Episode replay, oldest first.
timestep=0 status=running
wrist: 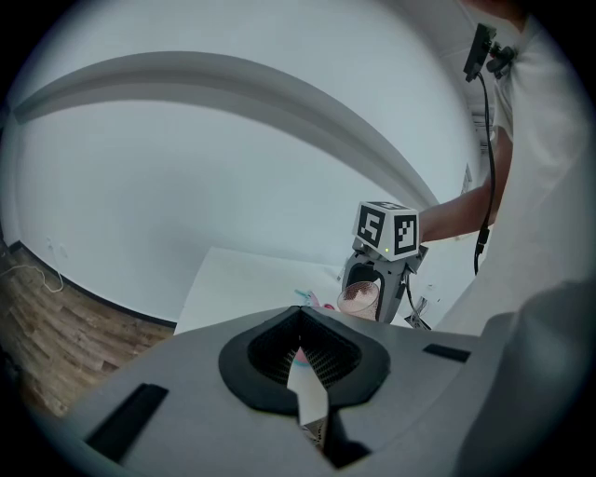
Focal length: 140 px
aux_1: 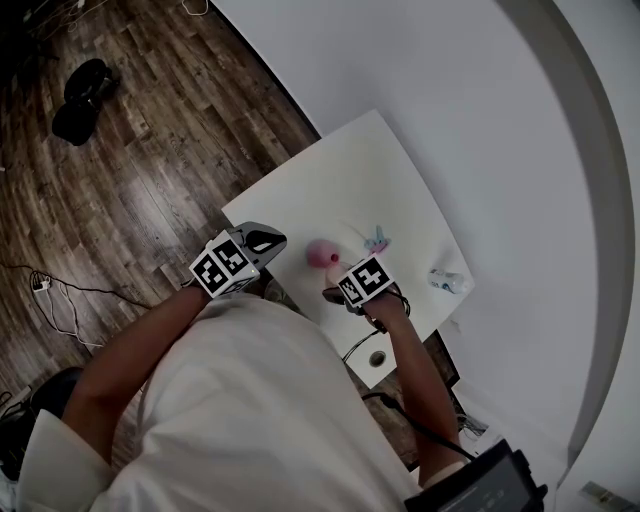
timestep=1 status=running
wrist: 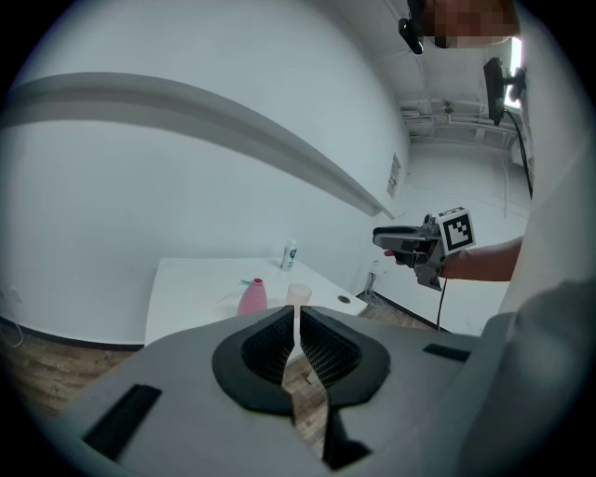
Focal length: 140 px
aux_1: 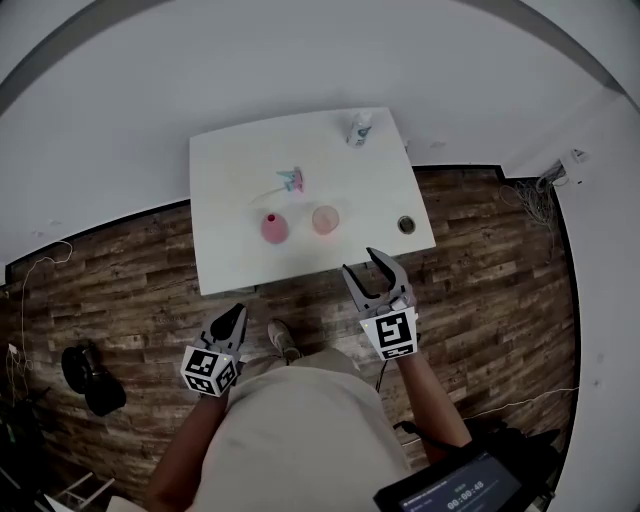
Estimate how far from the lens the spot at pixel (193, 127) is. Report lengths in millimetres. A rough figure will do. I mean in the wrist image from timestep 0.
411 millimeters
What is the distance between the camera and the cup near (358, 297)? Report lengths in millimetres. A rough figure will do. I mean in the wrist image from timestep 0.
250 millimeters
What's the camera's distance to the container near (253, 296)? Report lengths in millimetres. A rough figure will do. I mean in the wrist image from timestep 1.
318 millimeters
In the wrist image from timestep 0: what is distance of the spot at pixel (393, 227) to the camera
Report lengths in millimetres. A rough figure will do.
164 millimeters
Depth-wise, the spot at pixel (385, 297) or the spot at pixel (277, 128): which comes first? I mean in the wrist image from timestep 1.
the spot at pixel (277, 128)
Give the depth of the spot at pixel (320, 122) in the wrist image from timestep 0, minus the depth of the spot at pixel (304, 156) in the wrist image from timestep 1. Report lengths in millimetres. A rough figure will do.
-314 millimeters
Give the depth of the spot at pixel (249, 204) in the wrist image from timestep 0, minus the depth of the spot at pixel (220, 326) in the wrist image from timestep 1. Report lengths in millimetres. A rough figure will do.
536 millimeters
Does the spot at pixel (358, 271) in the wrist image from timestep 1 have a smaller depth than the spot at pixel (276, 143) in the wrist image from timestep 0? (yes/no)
no
